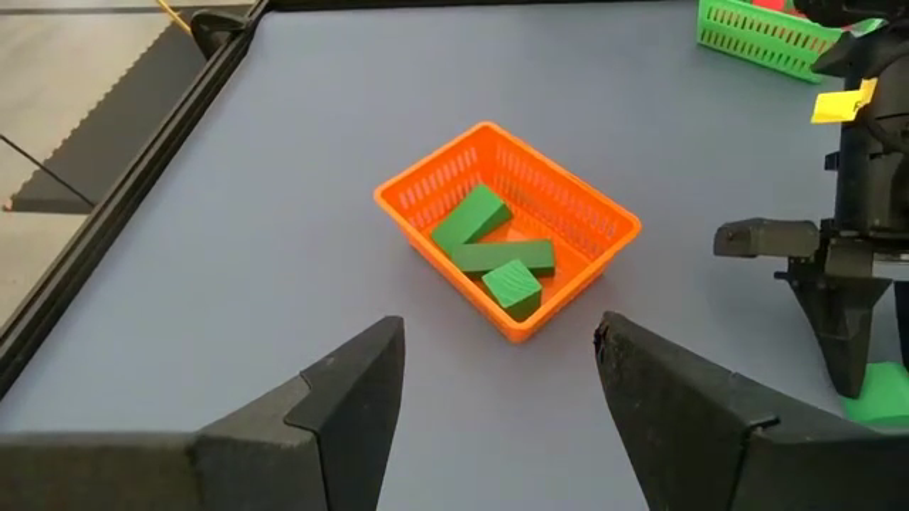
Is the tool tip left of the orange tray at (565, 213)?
yes
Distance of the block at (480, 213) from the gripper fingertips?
0.253 metres
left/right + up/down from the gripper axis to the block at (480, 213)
right: 0.006 metres, down: 0.033 metres
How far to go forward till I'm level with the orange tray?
0.232 metres
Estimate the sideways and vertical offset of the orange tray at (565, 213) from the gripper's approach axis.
right: 0.068 metres, down: 0.028 metres
